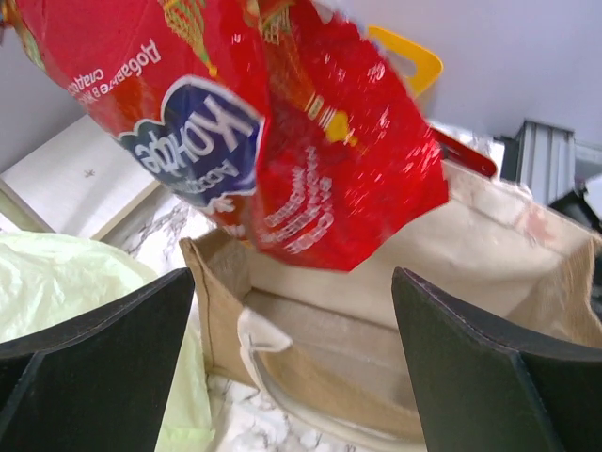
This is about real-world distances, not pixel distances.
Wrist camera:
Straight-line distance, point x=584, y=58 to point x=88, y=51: 73 cm.
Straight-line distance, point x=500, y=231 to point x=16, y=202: 49 cm.
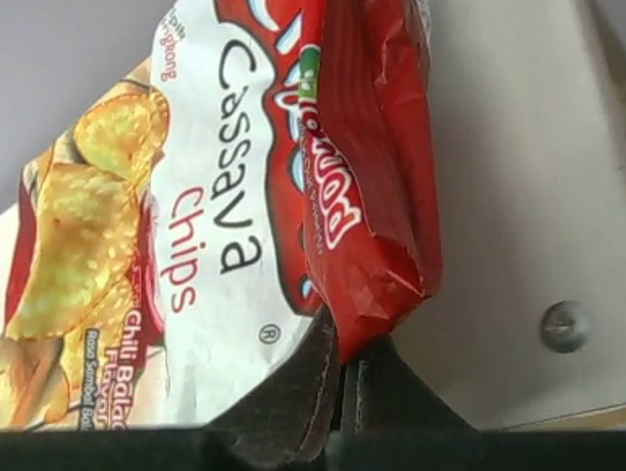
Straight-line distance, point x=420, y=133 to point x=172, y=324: 9 cm.
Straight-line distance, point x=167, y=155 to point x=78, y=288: 6 cm.
